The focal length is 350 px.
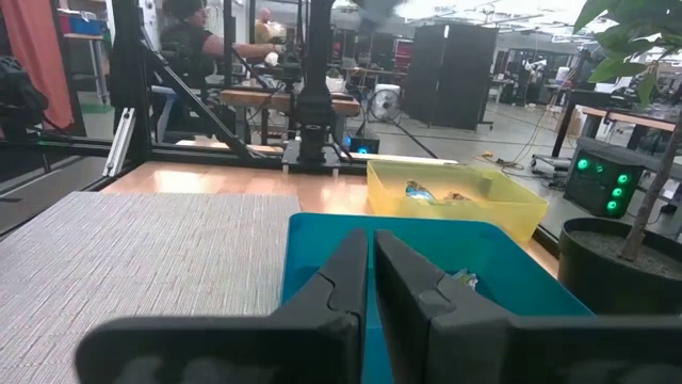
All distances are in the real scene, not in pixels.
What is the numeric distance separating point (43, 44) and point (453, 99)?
165.57 inches

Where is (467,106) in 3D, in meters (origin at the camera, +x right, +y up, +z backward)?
(1.704, 1.135, -4.575)

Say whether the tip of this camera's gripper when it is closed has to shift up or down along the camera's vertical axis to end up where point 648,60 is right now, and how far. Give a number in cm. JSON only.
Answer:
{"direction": "up", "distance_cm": 14.9}

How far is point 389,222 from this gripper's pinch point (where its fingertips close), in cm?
30.3

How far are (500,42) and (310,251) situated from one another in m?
4.78

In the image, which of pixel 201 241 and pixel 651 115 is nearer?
pixel 201 241

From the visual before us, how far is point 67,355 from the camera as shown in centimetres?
27.2

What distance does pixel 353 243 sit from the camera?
9.0 centimetres

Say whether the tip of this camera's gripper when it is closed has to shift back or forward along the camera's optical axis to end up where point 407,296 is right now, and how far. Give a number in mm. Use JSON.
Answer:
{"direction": "back", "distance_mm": 41}

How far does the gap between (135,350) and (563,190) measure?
4.09 m

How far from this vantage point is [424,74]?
14.777ft

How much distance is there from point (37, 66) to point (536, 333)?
3.28m

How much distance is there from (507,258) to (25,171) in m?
0.88

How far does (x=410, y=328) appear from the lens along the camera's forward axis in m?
0.07

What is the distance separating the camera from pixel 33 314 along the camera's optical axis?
1.013 feet

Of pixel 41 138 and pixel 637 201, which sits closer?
pixel 41 138

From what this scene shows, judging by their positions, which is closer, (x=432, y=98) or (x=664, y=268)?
(x=664, y=268)

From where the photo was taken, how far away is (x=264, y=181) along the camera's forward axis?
672 mm

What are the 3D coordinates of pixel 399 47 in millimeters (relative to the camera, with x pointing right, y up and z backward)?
(775, 1860, -4446)

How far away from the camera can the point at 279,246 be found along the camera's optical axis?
454mm

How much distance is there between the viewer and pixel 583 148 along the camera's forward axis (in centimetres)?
318.7

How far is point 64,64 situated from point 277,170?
9.559ft

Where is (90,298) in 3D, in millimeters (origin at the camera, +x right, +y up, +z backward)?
(-243, -104, -334)

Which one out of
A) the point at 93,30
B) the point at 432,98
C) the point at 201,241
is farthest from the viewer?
the point at 432,98

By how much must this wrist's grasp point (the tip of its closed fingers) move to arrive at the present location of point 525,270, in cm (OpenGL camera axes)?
(18.1, -6.2, -24.2)

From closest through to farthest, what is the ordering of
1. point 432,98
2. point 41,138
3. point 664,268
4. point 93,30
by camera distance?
1. point 664,268
2. point 41,138
3. point 93,30
4. point 432,98

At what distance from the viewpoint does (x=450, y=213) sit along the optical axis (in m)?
0.49
